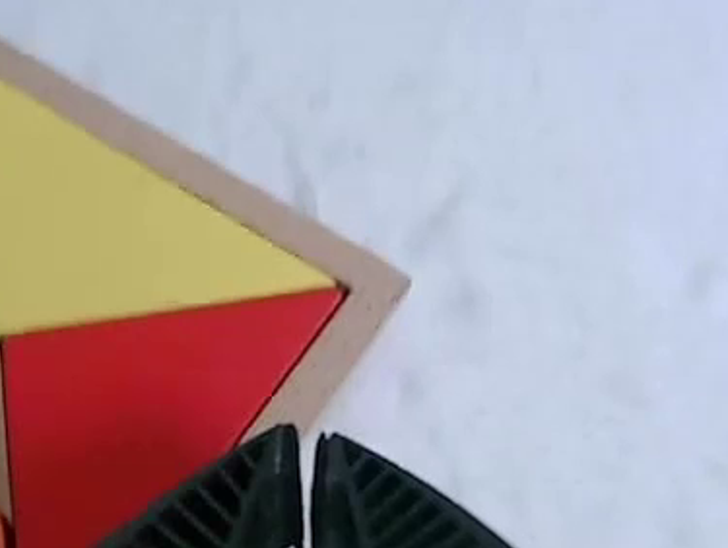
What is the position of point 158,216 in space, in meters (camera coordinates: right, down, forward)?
(-0.043, -0.012, 0.183)

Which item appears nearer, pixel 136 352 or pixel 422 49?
pixel 136 352

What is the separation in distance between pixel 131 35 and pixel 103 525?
12.5 cm

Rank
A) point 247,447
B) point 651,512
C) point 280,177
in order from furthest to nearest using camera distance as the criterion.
point 280,177 > point 651,512 > point 247,447

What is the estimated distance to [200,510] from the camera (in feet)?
0.365

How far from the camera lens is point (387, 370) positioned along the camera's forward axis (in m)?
0.185

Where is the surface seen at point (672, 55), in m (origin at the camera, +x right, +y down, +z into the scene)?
(0.081, -0.057, 0.241)

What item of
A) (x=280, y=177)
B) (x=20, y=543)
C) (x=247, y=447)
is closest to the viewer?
(x=247, y=447)

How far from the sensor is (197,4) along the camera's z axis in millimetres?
229

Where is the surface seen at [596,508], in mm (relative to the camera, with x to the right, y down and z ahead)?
(46, 47, 176)

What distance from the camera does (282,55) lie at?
0.224m

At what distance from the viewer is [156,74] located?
0.709 feet

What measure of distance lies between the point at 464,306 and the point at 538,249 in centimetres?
2.4

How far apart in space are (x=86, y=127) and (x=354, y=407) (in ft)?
0.277

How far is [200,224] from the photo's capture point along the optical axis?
18.4 cm

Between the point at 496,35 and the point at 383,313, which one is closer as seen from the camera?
the point at 383,313

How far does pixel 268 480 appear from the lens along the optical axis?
0.383ft

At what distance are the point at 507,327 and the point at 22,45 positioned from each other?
135mm

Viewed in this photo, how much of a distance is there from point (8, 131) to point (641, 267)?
144 mm

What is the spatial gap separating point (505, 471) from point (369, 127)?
0.089 meters

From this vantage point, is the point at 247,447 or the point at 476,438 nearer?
the point at 247,447

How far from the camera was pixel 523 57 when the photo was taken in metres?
0.234

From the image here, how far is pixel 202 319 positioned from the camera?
0.174m
